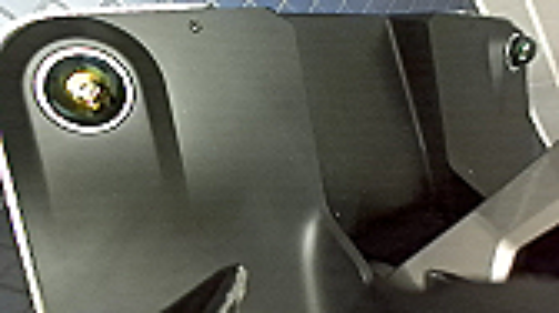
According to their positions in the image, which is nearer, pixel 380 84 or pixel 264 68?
pixel 264 68

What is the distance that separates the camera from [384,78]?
36.8 centimetres

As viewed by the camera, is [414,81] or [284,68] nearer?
[284,68]

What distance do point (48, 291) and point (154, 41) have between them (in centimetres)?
18.1

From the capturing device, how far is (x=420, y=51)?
0.38 metres

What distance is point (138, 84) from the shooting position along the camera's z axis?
0.20m

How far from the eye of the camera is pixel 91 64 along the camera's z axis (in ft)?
0.61

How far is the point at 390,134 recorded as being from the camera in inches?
14.63

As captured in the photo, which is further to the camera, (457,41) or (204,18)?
(457,41)

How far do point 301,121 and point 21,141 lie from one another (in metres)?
0.20

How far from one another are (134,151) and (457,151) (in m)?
0.38

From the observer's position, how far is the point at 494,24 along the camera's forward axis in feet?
1.37

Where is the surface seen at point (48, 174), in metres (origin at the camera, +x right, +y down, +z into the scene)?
(-0.143, 0.006, 0.187)

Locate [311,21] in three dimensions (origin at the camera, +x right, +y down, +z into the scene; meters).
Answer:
(0.039, -0.156, 0.325)

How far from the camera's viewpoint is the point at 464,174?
37.7 centimetres

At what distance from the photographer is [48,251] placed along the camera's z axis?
190 millimetres

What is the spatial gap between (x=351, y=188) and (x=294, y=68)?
0.15 meters

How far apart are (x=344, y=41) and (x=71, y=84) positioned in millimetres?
275

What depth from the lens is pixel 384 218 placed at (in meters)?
0.36

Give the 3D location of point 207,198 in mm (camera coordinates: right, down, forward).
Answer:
(-53, 26, 237)

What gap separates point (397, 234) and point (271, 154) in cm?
19.0
